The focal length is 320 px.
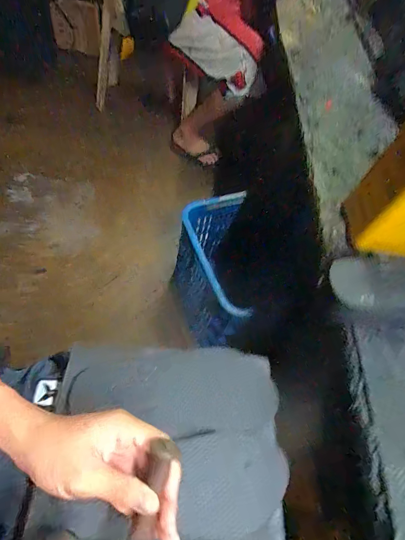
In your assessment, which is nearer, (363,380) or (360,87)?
(363,380)

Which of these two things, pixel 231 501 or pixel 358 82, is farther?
pixel 358 82

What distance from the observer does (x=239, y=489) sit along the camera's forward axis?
1.153 feet

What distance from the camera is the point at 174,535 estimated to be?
262 mm

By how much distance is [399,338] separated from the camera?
43.1 cm

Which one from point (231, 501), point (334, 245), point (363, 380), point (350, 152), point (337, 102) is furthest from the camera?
point (337, 102)

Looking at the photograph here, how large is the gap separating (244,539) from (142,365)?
213 mm

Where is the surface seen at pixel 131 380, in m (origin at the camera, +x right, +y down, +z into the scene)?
(-0.088, 0.138, 0.396)

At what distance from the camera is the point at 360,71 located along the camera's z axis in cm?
78.6

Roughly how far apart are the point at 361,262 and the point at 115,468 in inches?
14.13

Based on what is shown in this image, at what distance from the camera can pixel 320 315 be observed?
44.1cm

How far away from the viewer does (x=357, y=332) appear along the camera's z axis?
42.4cm

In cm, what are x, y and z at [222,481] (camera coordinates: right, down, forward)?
(2.2, 23.5, 35.4)

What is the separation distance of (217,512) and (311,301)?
277 mm

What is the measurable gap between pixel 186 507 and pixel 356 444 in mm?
205

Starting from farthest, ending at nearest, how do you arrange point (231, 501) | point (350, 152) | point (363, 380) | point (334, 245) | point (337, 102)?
point (337, 102)
point (350, 152)
point (334, 245)
point (363, 380)
point (231, 501)

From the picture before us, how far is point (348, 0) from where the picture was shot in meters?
0.98

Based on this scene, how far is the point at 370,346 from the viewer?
419 millimetres

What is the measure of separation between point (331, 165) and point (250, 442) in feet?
1.65

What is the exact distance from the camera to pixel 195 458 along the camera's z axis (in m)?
0.36

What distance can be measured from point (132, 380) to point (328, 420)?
24.8 cm

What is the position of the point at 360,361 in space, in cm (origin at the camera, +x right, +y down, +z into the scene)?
(20.3, 11.8, 41.5)

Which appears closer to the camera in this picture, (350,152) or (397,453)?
(397,453)
